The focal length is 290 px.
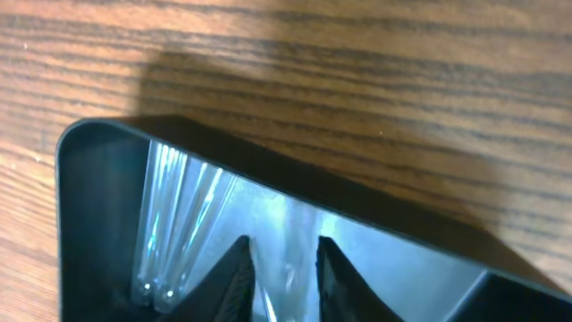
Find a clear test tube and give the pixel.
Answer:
(288, 246)

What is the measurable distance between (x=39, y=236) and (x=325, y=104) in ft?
0.650

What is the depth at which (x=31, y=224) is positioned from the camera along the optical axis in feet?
0.601

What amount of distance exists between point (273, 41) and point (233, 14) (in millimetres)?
19

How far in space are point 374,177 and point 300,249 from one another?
5.2 cm

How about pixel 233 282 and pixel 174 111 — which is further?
pixel 174 111

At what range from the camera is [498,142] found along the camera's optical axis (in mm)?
116

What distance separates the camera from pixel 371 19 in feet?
0.358

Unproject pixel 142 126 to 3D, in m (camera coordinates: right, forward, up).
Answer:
(-0.048, 0.099, 0.013)

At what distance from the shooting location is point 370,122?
0.400ft

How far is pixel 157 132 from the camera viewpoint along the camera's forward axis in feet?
0.320

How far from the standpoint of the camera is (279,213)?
14.2 cm

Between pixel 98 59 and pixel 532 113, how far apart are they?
0.605 ft

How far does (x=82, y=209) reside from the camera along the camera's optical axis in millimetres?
122

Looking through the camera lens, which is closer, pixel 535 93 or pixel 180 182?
pixel 535 93

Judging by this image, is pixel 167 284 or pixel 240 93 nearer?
pixel 240 93

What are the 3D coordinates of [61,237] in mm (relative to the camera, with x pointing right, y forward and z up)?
(-92, 119, -30)

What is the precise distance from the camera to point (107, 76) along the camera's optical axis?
137 mm
